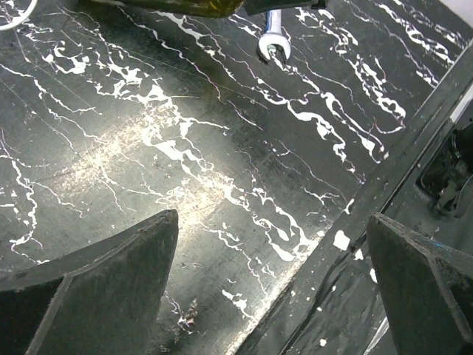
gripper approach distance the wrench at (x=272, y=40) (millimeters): 320
